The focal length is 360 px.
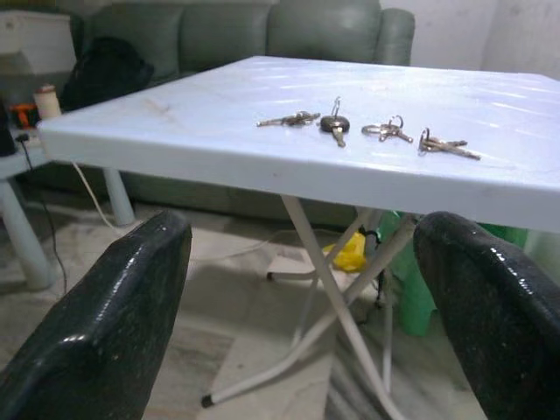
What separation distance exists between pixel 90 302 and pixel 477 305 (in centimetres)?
7.4

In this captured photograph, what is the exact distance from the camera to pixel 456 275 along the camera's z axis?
8.1 centimetres

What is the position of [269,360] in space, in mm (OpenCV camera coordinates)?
(-28, 423, 990)

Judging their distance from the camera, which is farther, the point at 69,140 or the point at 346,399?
the point at 346,399

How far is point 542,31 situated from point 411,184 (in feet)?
4.053

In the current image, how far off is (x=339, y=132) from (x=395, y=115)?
0.390 feet

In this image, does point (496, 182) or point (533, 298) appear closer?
point (533, 298)

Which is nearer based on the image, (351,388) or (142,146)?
(142,146)

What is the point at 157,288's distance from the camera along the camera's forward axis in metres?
0.075

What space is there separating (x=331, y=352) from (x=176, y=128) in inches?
32.57

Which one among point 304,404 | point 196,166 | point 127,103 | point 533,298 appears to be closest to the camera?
point 533,298

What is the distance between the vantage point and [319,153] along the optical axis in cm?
34.1

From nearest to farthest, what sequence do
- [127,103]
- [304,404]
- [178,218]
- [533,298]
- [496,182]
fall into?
[533,298] → [178,218] → [496,182] → [127,103] → [304,404]

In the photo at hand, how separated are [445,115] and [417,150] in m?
0.162

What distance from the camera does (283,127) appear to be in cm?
41.4

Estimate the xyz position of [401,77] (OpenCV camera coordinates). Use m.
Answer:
(0.259, -0.276, 0.755)

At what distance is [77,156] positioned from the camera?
1.375 ft

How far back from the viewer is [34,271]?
1.220 meters

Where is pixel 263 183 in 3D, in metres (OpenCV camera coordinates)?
(-0.015, -0.024, 0.356)

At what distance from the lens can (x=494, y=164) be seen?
322 mm

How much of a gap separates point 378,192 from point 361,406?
74.9 cm

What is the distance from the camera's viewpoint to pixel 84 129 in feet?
1.325

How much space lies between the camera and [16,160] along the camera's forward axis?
3.605 ft
